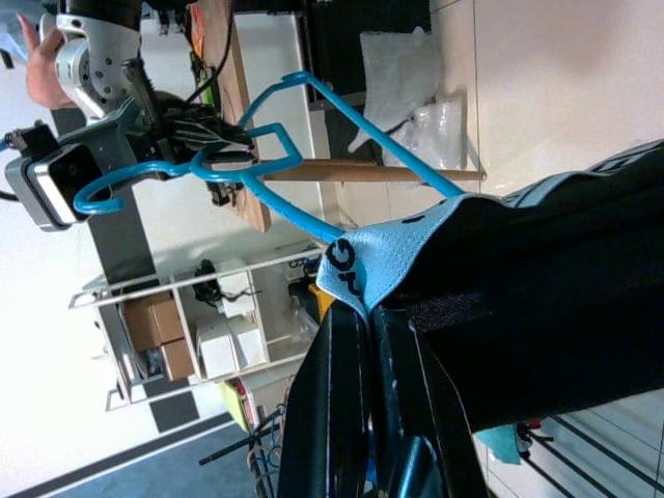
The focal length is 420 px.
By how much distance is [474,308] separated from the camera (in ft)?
0.375

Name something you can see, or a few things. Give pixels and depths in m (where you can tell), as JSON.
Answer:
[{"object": "hanger", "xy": [298, 213]}, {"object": "waistband", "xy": [379, 260], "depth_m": 0.103}]

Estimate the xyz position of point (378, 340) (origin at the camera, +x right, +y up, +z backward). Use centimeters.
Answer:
(0.9, -1.9, -8.5)

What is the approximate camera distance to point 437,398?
0.235ft

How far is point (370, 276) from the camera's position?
101 millimetres

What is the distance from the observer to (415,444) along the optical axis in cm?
6.5

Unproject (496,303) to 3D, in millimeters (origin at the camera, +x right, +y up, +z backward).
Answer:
(46, -16, -118)

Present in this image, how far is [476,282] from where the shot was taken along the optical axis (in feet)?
0.379

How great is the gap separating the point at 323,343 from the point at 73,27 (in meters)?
0.337

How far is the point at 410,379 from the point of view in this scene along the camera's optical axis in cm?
7.4

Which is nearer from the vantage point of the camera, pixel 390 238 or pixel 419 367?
pixel 419 367

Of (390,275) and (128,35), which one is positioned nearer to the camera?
(390,275)

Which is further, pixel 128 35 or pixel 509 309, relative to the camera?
pixel 128 35

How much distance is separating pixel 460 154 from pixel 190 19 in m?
0.824

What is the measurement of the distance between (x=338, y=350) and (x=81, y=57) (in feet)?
1.104

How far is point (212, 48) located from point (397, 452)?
113.0 centimetres

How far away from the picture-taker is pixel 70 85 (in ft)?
1.045

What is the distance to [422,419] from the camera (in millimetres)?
68
